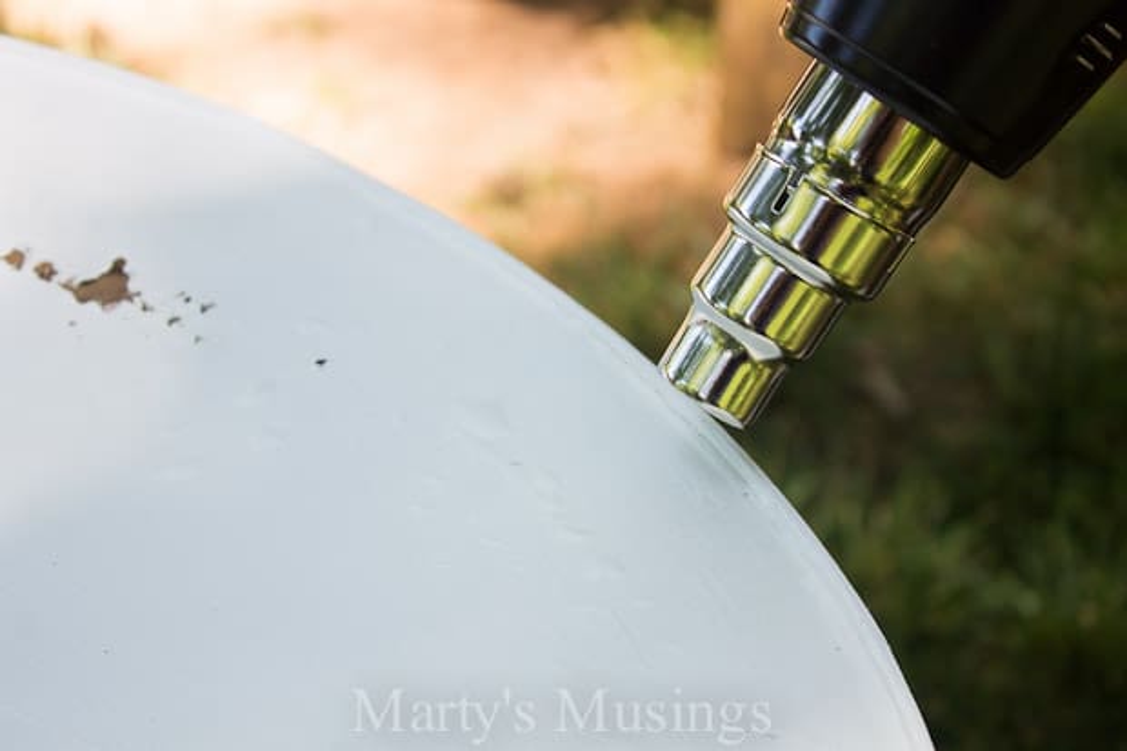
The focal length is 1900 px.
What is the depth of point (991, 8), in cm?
34.6
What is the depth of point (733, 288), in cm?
37.5
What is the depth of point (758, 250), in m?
0.371
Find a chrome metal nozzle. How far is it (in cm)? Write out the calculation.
Pixel: (806, 239)
Edge pixels: (697, 399), (893, 111)
Apparent size = sqrt((893 - 697)**2 + (399 - 111)**2) = 348 px
True size ~ 6.7 cm
Depth = focal length * true size / apparent size = 1900 * 6.7 / 348 = 36.6 cm
